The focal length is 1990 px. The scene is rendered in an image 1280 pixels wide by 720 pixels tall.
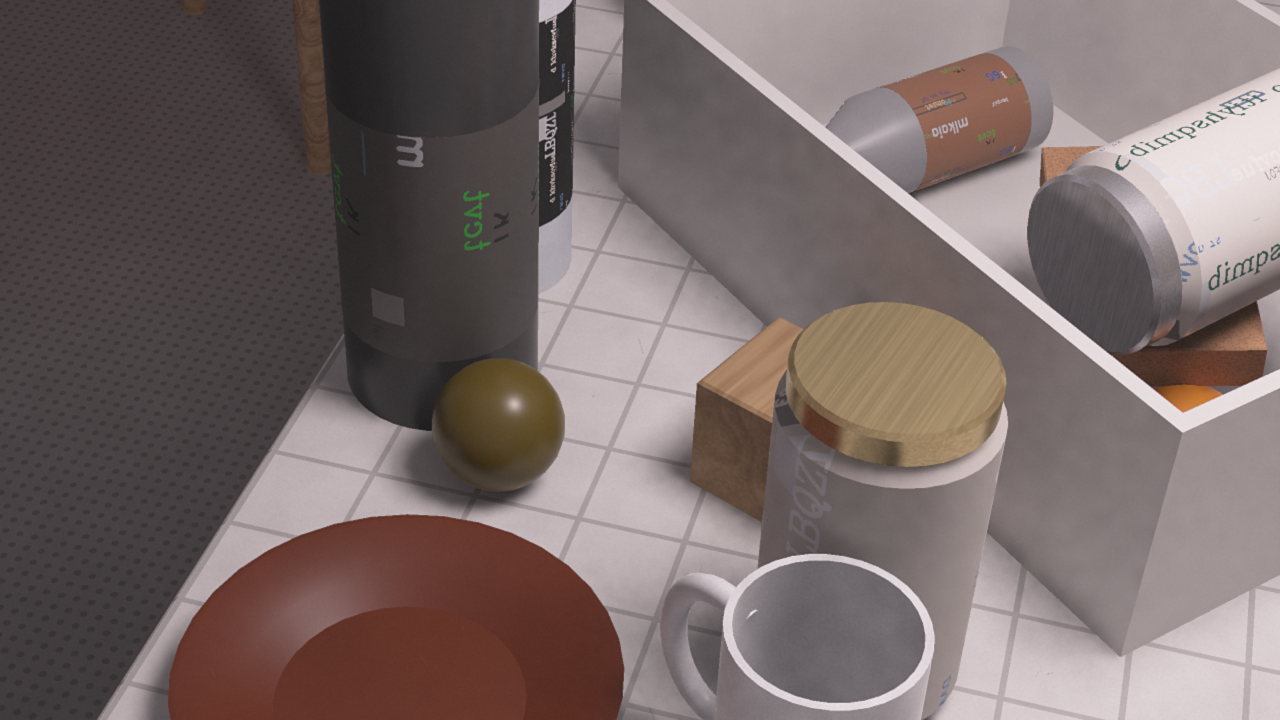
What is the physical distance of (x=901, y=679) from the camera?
69.7cm

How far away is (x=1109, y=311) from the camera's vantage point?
0.797 metres

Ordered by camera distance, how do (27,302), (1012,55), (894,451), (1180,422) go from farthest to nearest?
(27,302) > (1012,55) > (1180,422) > (894,451)

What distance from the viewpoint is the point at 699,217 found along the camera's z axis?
0.977m

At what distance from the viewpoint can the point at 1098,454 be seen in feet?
2.519

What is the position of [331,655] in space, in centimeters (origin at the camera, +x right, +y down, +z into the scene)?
(-12.0, 11.5, 77.9)

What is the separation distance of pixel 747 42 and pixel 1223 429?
0.377m

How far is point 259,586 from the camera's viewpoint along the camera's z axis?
78.9 centimetres

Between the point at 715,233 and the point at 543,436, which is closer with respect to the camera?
the point at 543,436

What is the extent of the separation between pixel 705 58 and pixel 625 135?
10.3 centimetres

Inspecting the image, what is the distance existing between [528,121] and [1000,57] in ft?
1.081

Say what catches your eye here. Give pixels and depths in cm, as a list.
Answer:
- jar (1166, 223): 77.0 cm

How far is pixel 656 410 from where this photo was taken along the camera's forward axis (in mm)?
905

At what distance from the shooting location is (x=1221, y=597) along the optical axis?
818mm

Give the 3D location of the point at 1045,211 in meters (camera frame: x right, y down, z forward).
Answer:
(0.164, -0.060, 0.809)

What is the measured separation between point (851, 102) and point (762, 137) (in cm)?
12.5

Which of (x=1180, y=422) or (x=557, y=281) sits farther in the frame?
(x=557, y=281)

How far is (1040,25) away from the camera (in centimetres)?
110.1
